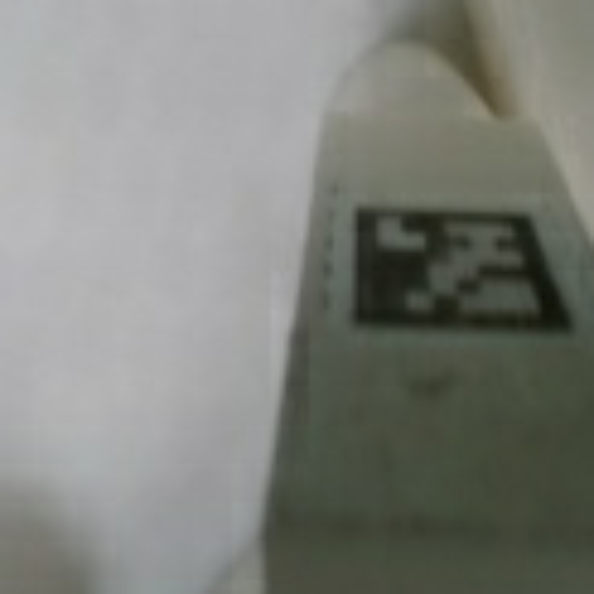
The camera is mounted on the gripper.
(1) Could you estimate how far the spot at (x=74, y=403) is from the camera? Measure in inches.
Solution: Its depth is about 5.7 inches.
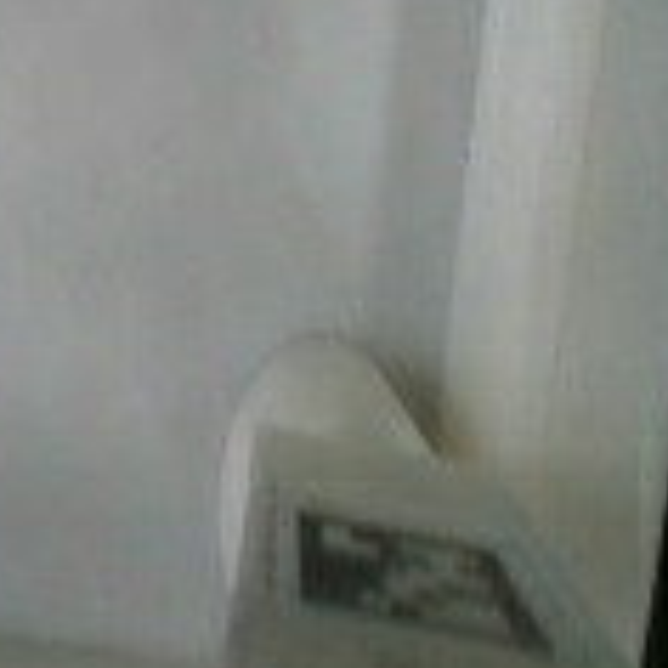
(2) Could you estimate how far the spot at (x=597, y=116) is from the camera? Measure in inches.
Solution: Its depth is about 5.0 inches.
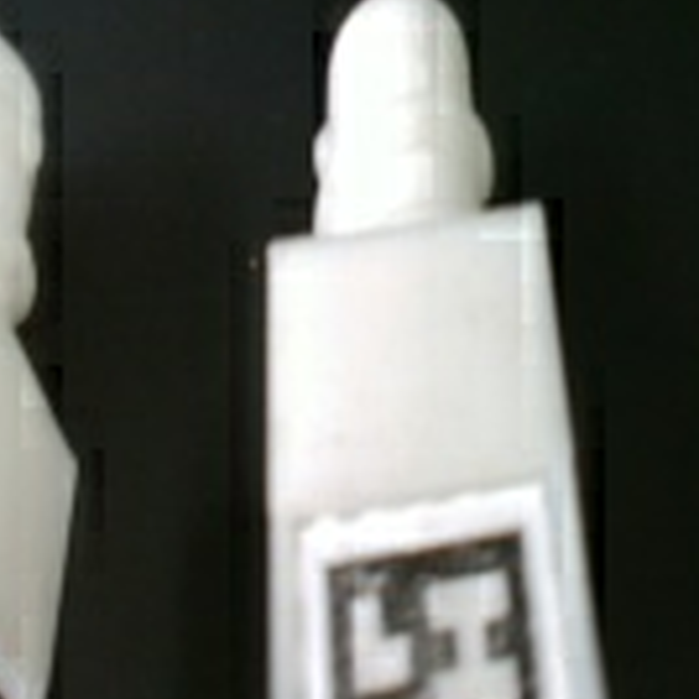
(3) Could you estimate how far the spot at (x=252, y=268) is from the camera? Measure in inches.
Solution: Its depth is about 5.0 inches.
